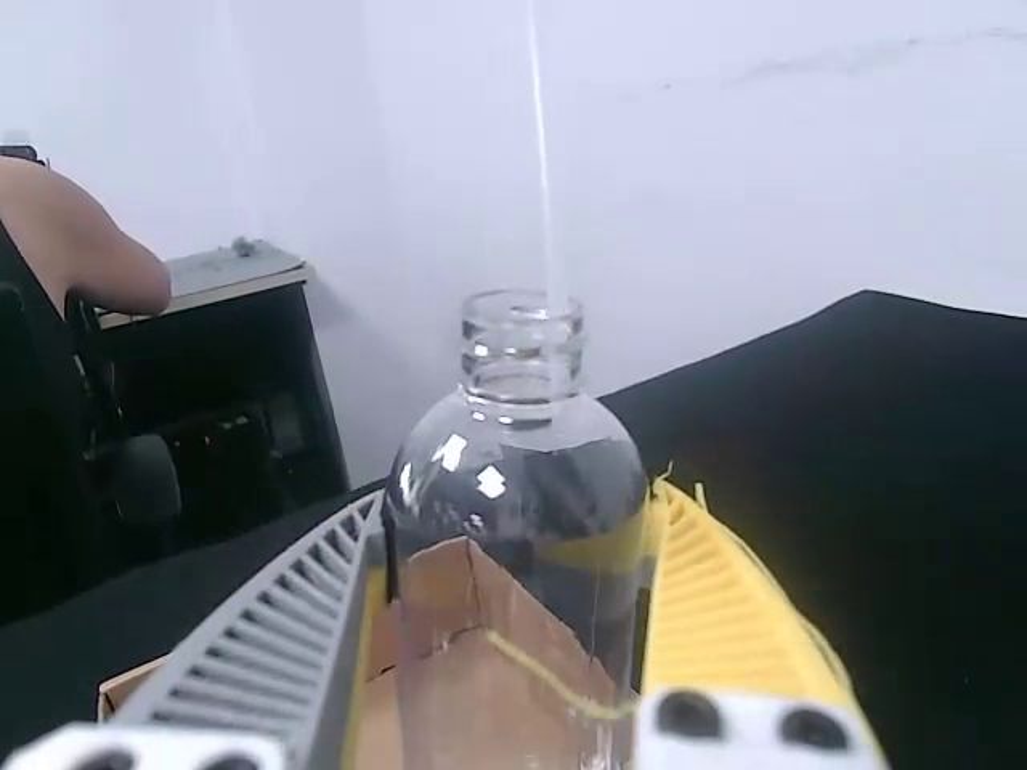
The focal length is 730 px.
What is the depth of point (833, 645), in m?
0.325
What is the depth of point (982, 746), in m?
0.265
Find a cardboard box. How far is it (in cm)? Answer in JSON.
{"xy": [507, 693], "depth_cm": 11.4}
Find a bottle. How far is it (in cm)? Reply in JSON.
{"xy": [519, 466], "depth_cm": 10.8}
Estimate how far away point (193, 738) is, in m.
0.070
